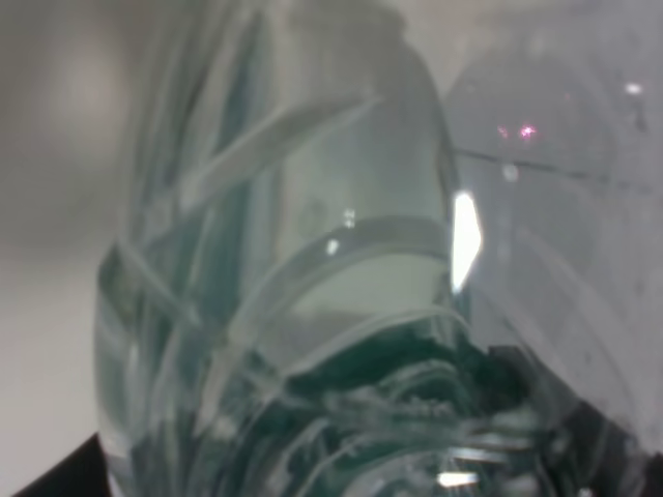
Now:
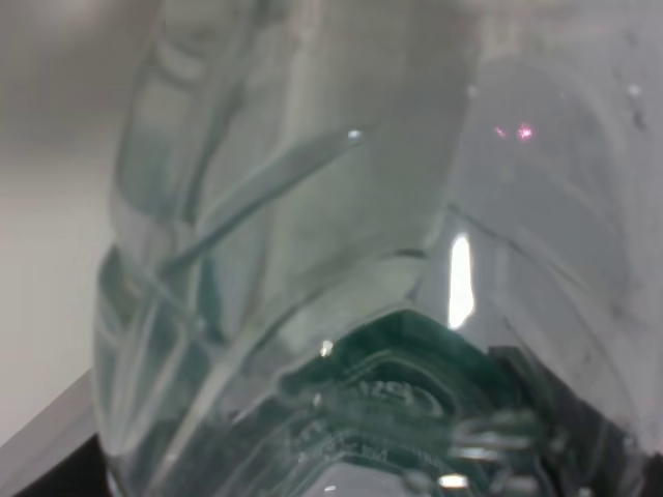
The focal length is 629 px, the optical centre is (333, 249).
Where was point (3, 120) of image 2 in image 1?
[40, 259]
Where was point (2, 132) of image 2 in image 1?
[44, 269]
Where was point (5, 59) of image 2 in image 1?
[20, 207]
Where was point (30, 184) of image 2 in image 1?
[88, 304]
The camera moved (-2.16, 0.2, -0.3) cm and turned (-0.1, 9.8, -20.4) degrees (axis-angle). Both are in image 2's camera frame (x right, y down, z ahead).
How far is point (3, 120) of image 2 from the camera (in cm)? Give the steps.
Same point in image 1: (40, 259)
Lens distortion: small
Corrected for the turn = (40, 259) rotated by (0.1, -9.8, 20.4) degrees = (-84, 125)
Shift in x = -84 − 3 = -87 px
Pixels from centre = -84 − 333 = -417 px
Depth = (focal length × move right − pixels from centre × move ahead) / shift = (629 × (-2.16) − (-417) × (-0.3)) / (-87) = (-1358.64 − 125.1) / (-87) = -1483.74 / (-87) = 17.1 cm
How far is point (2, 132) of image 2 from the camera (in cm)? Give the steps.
Same point in image 1: (44, 269)
Lens distortion: small
Corrected for the turn = (44, 269) rotated by (0.1, -9.8, 20.4) degrees = (-84, 137)
Shift in x = -84 − 2 = -86 px
Pixels from centre = -84 − 333 = -417 px
Depth = (focal length × move right − pixels from centre × move ahead) / shift = (629 × (-2.16) − (-417) × (-0.3)) / (-86) = (-1358.64 − 125.1) / (-86) = -1483.74 / (-86) = 17.3 cm
